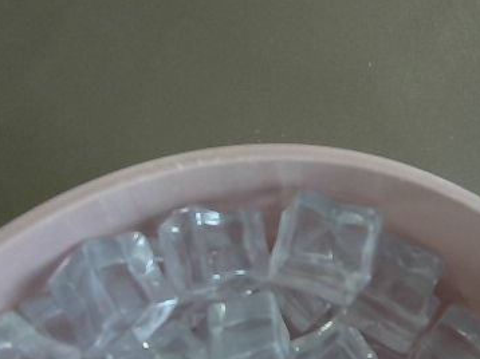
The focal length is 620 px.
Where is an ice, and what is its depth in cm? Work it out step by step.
Location: (323, 252)
Opposite edges: (277, 234), (371, 261)
Apparent span = sqrt((371 - 277)^2 + (261 - 234)^2) = 98 px
Physical span: about 2.6 cm
Distance = focal length * physical span / apparent span = 620 * 2.6 / 98 = 16.4 cm
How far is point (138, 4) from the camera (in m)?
0.228
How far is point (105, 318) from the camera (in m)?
0.157
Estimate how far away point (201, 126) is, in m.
0.230
